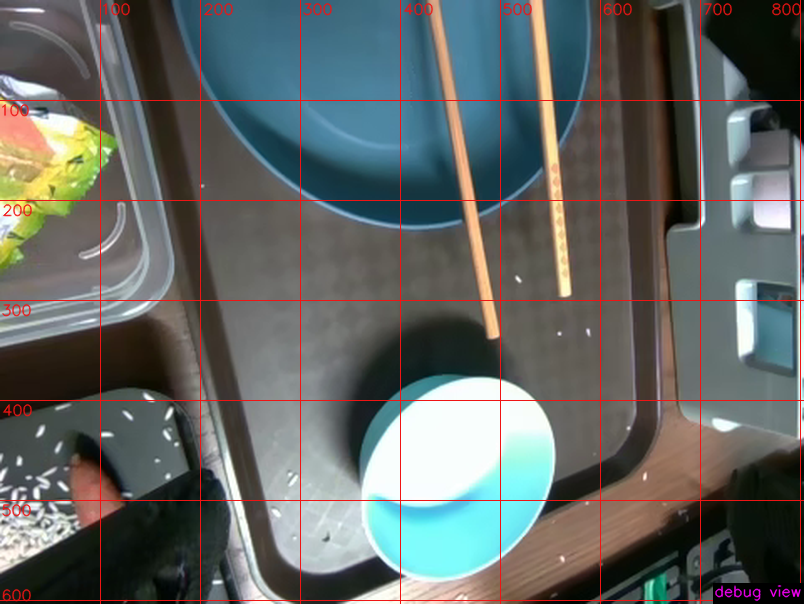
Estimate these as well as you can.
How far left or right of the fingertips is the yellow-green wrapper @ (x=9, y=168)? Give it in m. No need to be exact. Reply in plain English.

For the yellow-green wrapper @ (x=9, y=168): 0.17 m to the left.

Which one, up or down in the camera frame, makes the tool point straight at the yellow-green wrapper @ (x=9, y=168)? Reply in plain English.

Move up in the image.

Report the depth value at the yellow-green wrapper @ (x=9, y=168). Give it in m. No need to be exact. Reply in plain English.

Close to 0.20 m.

